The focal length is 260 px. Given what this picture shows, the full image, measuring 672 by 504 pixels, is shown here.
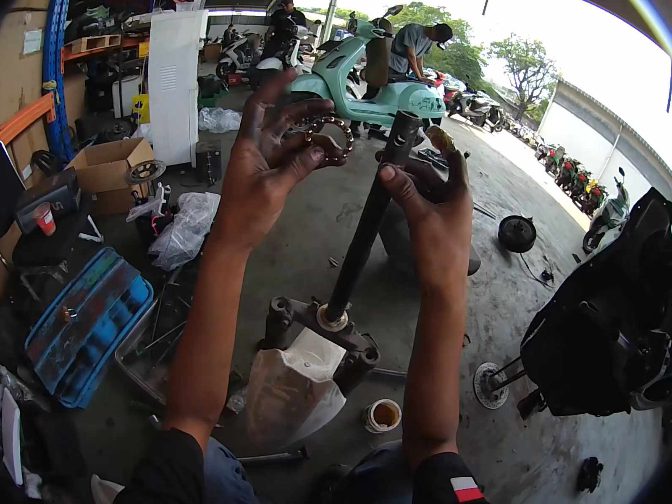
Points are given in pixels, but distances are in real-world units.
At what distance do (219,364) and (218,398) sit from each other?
2.42 inches

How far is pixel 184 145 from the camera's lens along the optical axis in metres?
1.254

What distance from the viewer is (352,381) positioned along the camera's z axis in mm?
460

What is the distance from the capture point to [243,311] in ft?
3.032

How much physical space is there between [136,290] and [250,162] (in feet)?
2.518

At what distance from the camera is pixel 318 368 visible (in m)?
0.520

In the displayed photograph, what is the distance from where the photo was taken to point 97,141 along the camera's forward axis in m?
1.339

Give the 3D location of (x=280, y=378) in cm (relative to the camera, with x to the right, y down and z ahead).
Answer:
(-11.3, 26.2, 48.3)

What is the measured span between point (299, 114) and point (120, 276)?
78.5 cm

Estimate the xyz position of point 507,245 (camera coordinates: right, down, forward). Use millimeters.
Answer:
(1328, -45, 1691)

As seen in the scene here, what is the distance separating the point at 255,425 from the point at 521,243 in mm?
1918

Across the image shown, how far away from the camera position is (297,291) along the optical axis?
102.5 cm

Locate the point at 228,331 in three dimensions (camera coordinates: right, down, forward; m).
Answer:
(-0.119, 0.089, 0.262)

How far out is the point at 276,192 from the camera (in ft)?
0.642

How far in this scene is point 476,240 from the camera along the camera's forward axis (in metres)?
1.628

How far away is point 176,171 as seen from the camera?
100.3cm

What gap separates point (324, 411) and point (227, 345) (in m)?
0.330

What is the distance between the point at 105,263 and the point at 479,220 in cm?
232.8
